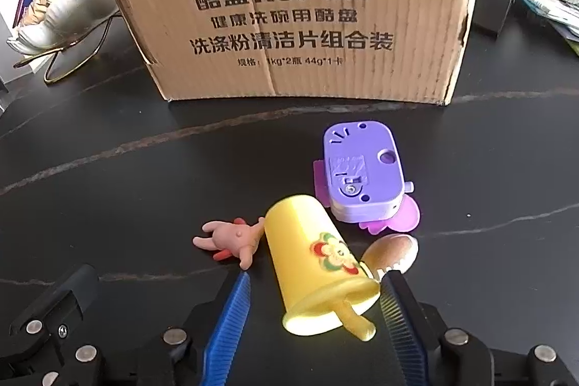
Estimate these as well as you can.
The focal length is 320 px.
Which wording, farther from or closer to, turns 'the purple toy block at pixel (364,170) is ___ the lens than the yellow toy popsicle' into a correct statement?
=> Farther from.
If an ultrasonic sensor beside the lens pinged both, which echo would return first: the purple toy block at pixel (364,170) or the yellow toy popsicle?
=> The yellow toy popsicle.
